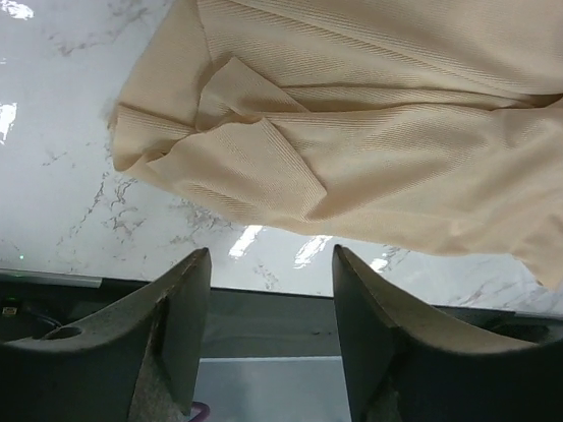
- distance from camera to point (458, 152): 21.4 cm.
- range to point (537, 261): 35.2 cm.
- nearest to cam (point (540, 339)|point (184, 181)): Point (184, 181).
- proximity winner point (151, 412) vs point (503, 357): Point (503, 357).
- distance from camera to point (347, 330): 11.5 cm.
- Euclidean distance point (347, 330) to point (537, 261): 31.3 cm.
